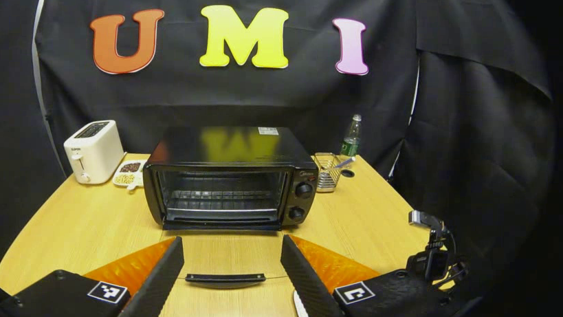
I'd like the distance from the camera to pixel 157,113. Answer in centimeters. 68.4 cm
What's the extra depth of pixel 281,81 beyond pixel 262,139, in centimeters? 31.0 cm
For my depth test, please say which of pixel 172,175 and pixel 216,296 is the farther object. pixel 172,175
